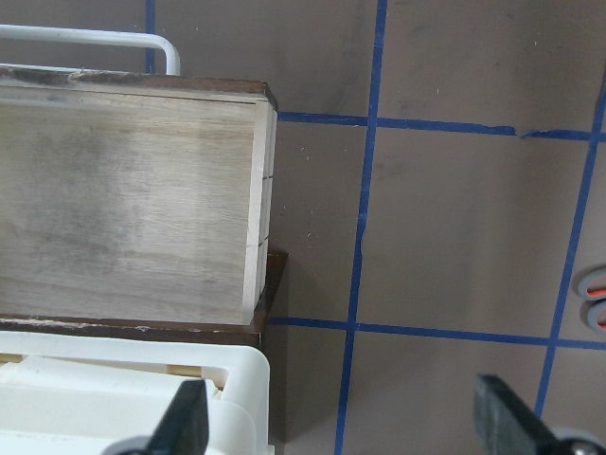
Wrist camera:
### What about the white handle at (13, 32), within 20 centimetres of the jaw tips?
No

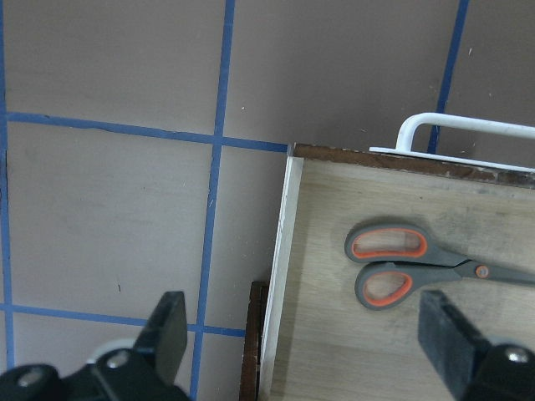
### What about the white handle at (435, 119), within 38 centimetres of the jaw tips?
Yes

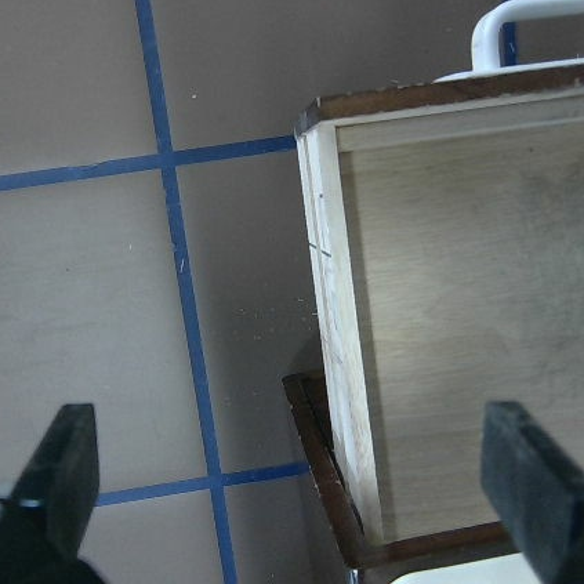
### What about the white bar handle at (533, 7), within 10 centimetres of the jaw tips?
No

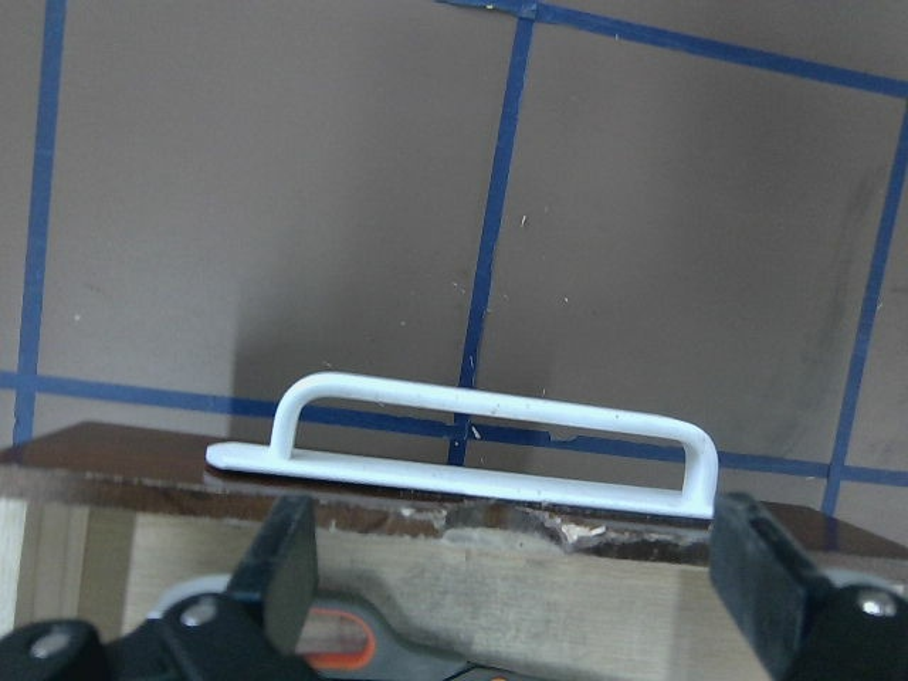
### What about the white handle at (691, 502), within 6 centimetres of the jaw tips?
No

